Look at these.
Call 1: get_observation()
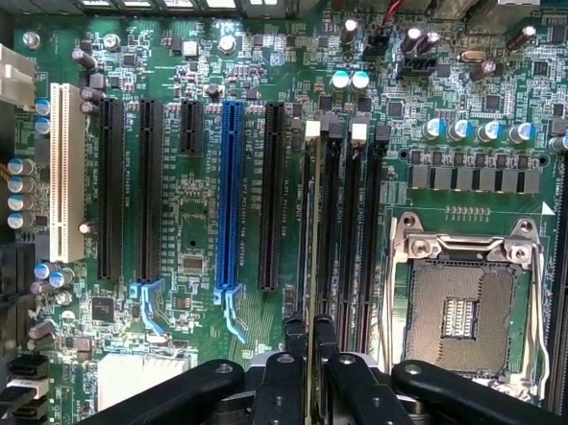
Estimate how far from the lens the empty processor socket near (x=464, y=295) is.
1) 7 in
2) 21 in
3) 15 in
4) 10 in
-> 1) 7 in
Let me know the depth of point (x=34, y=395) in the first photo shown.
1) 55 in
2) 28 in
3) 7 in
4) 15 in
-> 3) 7 in
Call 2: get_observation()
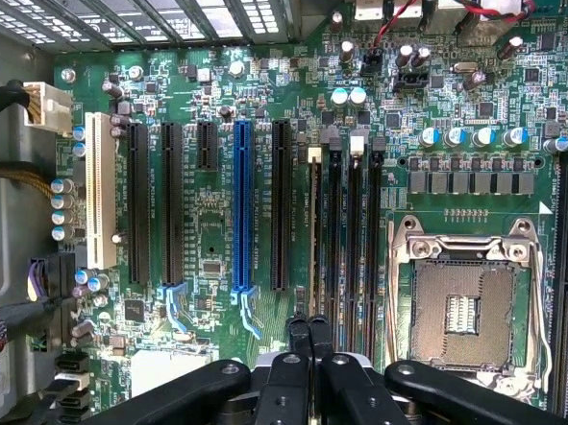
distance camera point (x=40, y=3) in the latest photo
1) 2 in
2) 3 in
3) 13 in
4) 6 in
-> 4) 6 in
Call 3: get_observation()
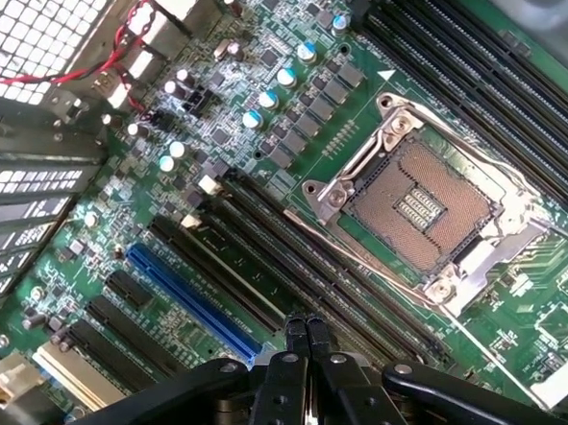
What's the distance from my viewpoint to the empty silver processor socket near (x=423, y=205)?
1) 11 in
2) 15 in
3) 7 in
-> 3) 7 in
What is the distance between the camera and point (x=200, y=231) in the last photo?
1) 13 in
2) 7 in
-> 2) 7 in
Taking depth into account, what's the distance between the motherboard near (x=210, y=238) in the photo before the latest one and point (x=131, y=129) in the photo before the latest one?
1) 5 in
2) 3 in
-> 2) 3 in
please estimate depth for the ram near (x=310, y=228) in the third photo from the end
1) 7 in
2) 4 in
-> 1) 7 in
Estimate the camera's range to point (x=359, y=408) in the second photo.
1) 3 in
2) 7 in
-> 1) 3 in
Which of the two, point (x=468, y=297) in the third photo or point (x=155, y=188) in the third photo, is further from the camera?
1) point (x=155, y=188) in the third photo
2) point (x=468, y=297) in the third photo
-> 1) point (x=155, y=188) in the third photo
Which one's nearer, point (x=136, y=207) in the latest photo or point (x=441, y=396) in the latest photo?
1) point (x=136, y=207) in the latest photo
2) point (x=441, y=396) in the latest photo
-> 2) point (x=441, y=396) in the latest photo
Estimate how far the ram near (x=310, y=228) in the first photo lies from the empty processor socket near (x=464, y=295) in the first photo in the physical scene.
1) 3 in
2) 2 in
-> 1) 3 in
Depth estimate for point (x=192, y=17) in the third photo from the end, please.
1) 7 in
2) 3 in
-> 1) 7 in
